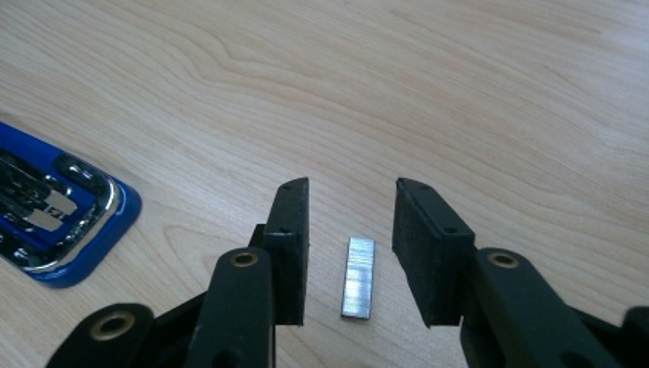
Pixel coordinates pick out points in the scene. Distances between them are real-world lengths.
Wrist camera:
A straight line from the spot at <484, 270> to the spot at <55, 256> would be 17.5 cm long.
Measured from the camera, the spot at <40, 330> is 14.8 cm away.
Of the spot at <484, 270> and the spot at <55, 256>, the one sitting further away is the spot at <55, 256>.
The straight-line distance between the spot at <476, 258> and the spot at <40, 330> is 18.4 cm.
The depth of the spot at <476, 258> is 6.8 cm.
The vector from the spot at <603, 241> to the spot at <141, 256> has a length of 22.9 cm.
